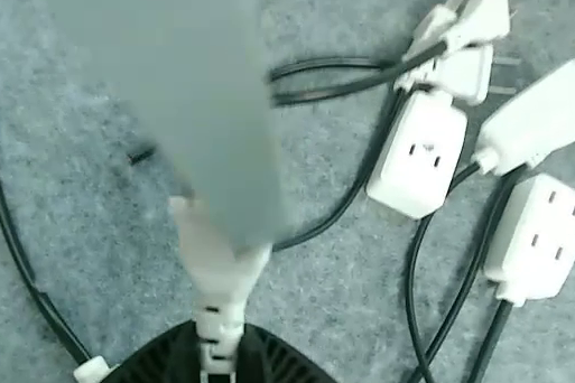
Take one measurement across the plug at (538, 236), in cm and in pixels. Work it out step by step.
Actual span ≈ 5.7 cm
Edges: (512, 303), (560, 182)
Apparent span = √((560 - 512)² + (303 - 182)²) = 130 px
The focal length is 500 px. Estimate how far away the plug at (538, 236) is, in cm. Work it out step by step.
Distance = focal length · actual span / apparent span = 500 · 5.7 / 130 = 21.9 cm
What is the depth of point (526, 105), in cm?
21.8
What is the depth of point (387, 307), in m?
0.217
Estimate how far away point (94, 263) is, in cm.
20.3
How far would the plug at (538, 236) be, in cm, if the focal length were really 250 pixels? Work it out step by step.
Distance = focal length · actual span / apparent span = 250 · 5.7 / 130 = 11.0 cm
